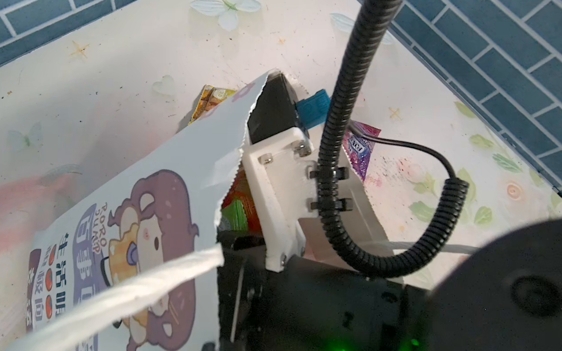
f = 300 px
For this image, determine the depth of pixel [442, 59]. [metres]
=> Close to 0.642 m.
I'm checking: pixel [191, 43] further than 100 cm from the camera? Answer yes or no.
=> No.
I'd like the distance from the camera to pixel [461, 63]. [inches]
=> About 24.6 in.
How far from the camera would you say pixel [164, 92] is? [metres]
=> That's 0.411 m.
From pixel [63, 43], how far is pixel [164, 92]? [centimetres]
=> Roughly 16.7 cm.
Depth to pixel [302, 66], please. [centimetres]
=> 50.5 cm.
